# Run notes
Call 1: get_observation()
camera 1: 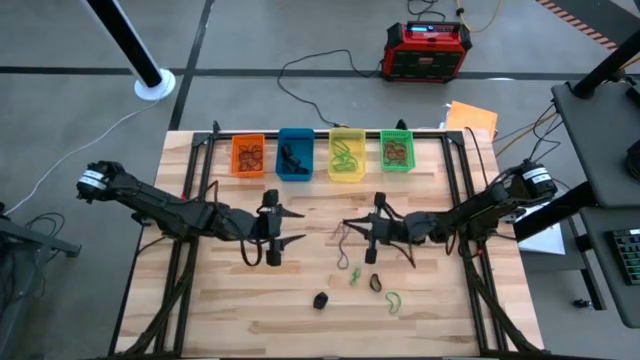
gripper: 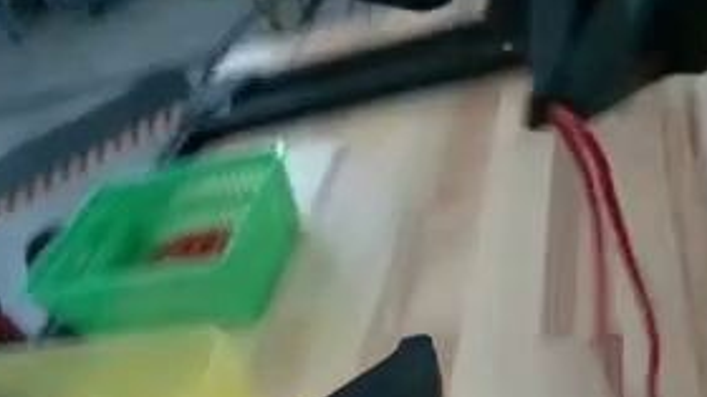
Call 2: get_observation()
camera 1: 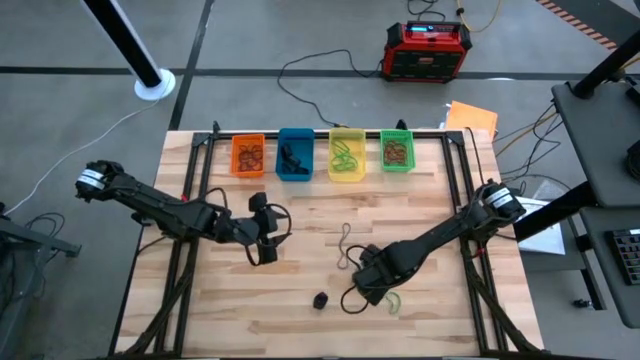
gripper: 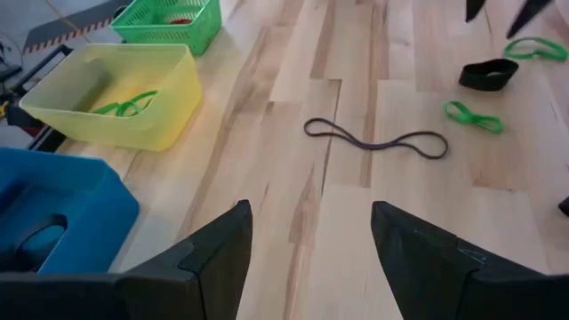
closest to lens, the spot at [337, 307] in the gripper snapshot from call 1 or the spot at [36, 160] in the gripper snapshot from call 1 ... spot at [337, 307] in the gripper snapshot from call 1
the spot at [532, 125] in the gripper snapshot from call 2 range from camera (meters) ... 0.281
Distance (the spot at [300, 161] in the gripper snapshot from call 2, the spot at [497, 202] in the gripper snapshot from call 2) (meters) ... 0.180
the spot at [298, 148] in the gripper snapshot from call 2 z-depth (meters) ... 0.313
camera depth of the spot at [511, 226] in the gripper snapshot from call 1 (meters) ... 0.482
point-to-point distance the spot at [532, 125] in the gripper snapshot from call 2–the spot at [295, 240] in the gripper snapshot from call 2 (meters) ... 0.258
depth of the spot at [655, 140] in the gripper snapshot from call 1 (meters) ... 0.485
